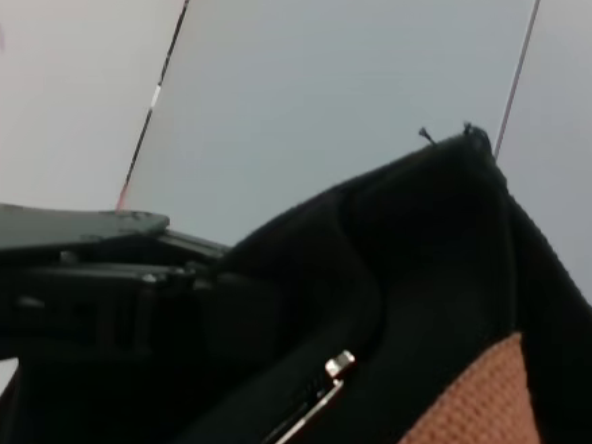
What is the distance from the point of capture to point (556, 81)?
21.69 inches

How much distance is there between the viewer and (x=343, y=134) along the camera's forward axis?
2.142 ft

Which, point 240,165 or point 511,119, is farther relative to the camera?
point 240,165

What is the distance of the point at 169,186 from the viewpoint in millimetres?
755

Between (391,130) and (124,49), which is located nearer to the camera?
(391,130)

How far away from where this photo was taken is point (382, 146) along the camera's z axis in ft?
2.054

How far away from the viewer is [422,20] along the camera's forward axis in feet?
2.099

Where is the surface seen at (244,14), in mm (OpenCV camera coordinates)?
(-46, -190, 765)

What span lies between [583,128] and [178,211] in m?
0.363

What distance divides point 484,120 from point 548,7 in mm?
90

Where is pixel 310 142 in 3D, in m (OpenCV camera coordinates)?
(0.012, -0.065, 0.671)

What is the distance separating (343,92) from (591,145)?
218 mm

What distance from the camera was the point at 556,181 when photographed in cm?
52.8

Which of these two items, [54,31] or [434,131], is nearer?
[434,131]

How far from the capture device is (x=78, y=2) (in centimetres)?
75.1

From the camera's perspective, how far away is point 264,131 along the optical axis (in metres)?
0.704

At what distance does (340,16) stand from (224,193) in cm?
17.8

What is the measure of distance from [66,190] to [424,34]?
0.352m

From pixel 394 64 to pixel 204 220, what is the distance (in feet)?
0.694

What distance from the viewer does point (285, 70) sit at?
2.335 feet

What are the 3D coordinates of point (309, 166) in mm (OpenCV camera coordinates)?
(11, -45, 663)
